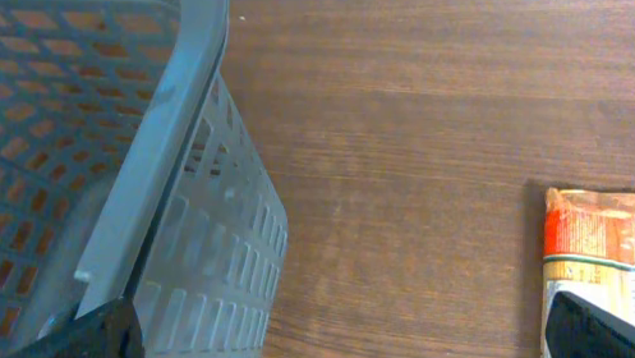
<question>The point at (488,278) to the point at (602,202), how far? (in cm) Leave out the unit.</question>
<answer>11.8</answer>
<question>Not the pixel distance, the real one: how far is the point at (535,31) from the point at (634,124)? (in cm) Leave out the unit.</question>
<answer>14.6</answer>
<question>Between the point at (468,83) and the point at (327,147), what's the distance? (in cm) Leave out the unit.</question>
<answer>16.9</answer>
<question>So how far away from us is the point at (535,31) in this picture? (in cm) Leave out the unit.</question>
<answer>44.8</answer>
<question>What's the distance from my viewpoint to the point at (327,147)? (in cm) Leave out the unit.</question>
<answer>45.1</answer>
<question>How far off is the point at (602,202) from whoever took this picture? (in cm) Leave out the unit.</question>
<answer>34.1</answer>
